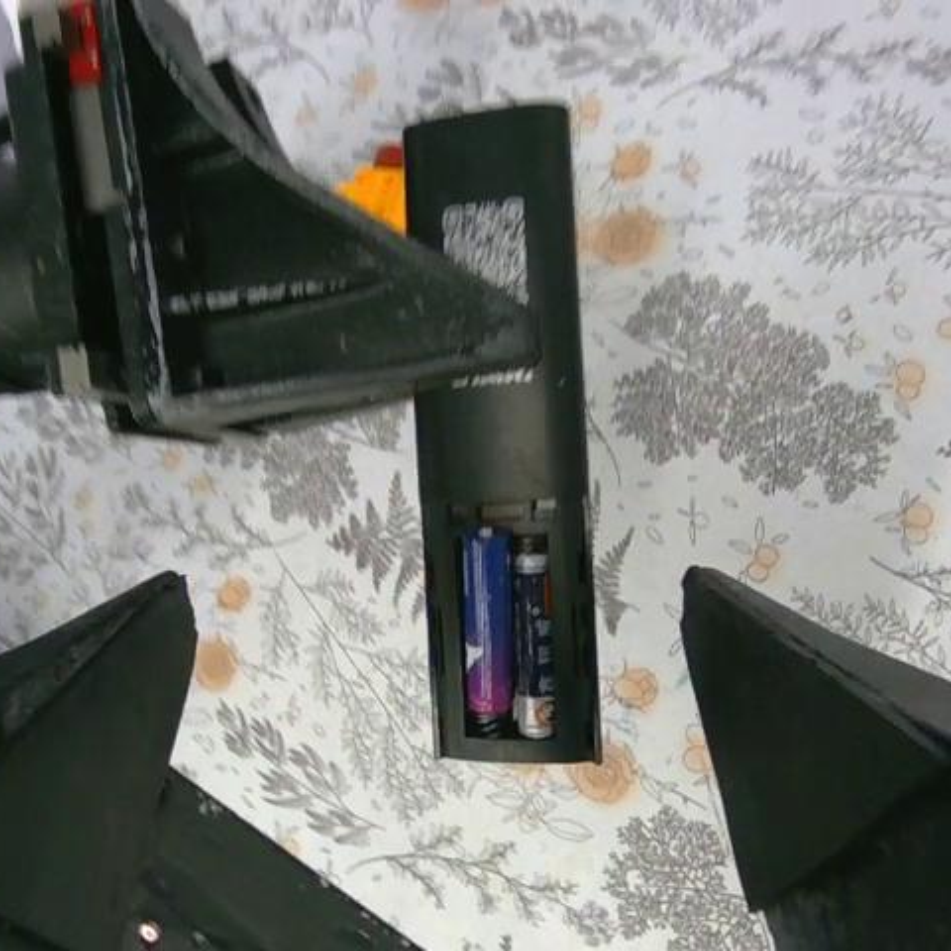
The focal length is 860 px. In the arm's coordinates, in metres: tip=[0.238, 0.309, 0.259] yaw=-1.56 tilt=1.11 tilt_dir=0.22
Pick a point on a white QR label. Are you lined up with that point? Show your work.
White QR label: pixel (484, 226)
Going straight down, the gripper lands at: (524, 604)
Offset right in the picture ≈ -0.002 m
Offset up in the picture ≈ 0.083 m
Picture right, in the arm's axes = (cos(yaw), sin(yaw)) = (cos(-1.56), sin(-1.56)) = (0.011, -1.000)
Picture up, in the arm's axes = (-sin(yaw), cos(yaw)) = (1.000, 0.011)
Move = offset right × picture right + offset up × picture up = -0.002 × (0.011, -1.000) + 0.083 × (1.000, 0.011) = (0.083, 0.003) m
Goal = tip + move = (0.238, 0.309) + (0.083, 0.003) = (0.321, 0.312) m
Length of the move = √(0.083² + 0.003²) = 0.083 m
Lined up (within 0.02 m)? 0.083 ≥ 0.02, so no
